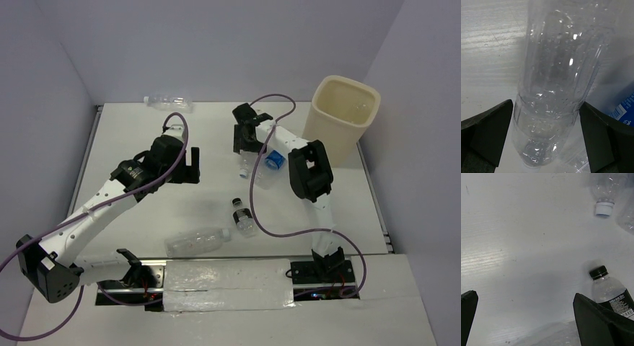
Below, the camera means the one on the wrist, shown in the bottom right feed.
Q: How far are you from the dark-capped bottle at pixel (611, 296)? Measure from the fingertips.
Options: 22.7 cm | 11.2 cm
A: 22.7 cm
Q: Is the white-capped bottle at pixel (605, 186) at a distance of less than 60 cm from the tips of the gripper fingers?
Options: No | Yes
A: Yes
